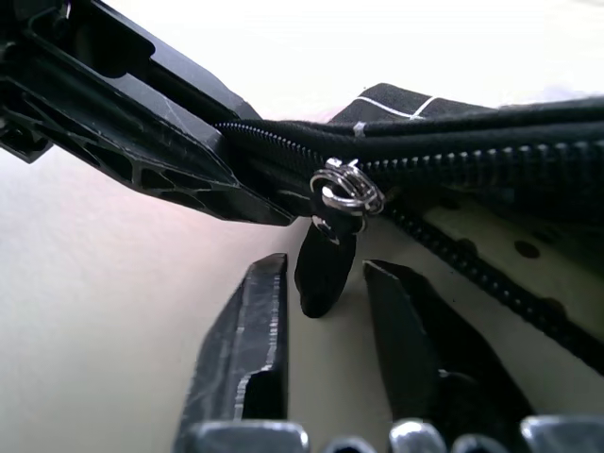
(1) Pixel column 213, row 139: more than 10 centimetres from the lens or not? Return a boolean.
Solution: false
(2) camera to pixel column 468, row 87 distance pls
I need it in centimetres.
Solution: 12.9 centimetres
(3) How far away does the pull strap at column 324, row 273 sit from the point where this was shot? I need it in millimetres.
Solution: 100 millimetres
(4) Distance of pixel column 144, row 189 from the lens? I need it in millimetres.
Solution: 89 millimetres
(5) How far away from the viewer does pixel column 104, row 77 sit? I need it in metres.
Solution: 0.079 metres
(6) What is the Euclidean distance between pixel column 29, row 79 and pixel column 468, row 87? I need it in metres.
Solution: 0.129 metres
